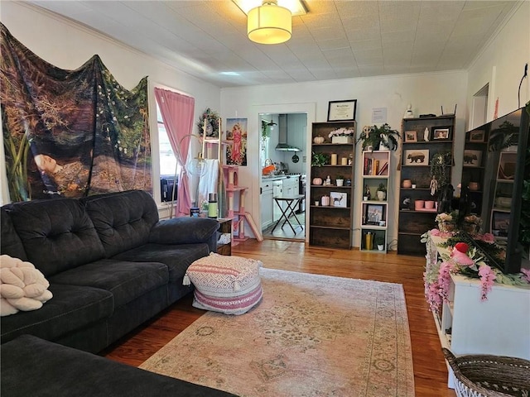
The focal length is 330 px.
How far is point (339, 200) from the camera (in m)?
5.012
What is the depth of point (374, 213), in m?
4.812
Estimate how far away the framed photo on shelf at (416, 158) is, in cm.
456.6
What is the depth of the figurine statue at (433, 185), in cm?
433.2
